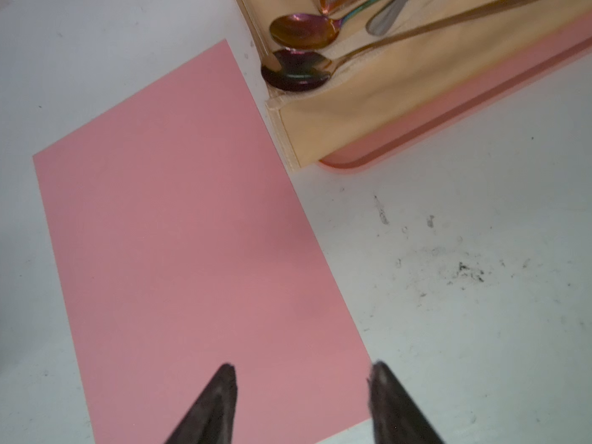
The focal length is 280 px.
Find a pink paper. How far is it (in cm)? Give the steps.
Location: (198, 283)
Edges: (71, 331), (309, 224)
Size in the image = √((309 − 71)² + (331 − 224)²) = 261 px
Physical size ≈ 20.8 cm
Distance from the camera = focal length × physical size ÷ size in the image = 280 × 20.8 ÷ 261 = 22.3 cm
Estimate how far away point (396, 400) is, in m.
0.077
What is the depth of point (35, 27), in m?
0.296
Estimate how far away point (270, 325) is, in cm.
20.1
